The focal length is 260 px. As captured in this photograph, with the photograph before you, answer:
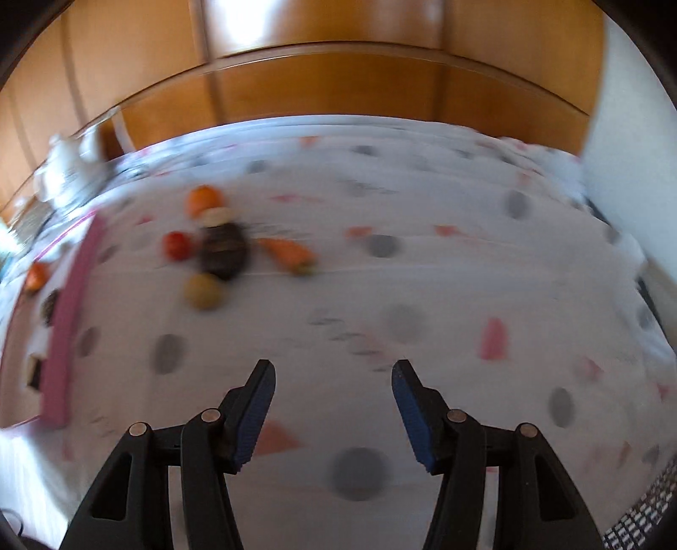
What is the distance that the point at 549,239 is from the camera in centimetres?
19.7

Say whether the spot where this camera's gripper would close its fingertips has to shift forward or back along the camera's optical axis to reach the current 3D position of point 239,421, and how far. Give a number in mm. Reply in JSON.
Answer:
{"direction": "back", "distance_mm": 57}

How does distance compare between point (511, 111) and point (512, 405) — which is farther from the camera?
point (511, 111)

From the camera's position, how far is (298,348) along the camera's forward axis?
0.157m

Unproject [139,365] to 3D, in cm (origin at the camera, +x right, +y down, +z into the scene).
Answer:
(-13.9, 5.0, 14.4)

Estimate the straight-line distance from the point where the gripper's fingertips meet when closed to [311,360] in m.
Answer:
0.027

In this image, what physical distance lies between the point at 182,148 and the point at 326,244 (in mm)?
393

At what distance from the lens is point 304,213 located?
238 mm

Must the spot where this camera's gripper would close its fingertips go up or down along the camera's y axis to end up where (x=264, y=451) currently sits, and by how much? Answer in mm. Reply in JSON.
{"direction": "down", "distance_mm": 46}

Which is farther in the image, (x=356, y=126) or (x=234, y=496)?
(x=356, y=126)

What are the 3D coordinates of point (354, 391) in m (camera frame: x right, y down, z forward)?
(0.012, 0.054, 0.139)

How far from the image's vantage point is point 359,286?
0.185 meters

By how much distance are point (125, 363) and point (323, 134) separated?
14.67 inches

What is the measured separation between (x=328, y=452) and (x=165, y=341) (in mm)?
134

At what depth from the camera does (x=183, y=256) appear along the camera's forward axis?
0.201 metres

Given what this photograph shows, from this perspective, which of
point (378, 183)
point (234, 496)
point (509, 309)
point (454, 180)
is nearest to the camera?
point (234, 496)

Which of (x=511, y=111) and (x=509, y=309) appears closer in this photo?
(x=509, y=309)

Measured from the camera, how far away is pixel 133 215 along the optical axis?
0.259 meters

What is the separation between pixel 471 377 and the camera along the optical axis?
0.458 ft

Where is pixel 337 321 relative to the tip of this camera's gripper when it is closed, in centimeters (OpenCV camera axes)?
(0.2, -1.9, 3.9)

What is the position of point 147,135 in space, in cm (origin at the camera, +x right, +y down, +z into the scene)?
(-38.2, -32.9, 35.8)

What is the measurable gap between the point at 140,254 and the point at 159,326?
107 mm

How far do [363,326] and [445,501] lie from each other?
0.128m

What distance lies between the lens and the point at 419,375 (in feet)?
0.471

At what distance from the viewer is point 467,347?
0.498 ft

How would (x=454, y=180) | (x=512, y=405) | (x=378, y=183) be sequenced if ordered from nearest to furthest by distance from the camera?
(x=512, y=405) < (x=454, y=180) < (x=378, y=183)

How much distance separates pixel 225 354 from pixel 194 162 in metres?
0.289
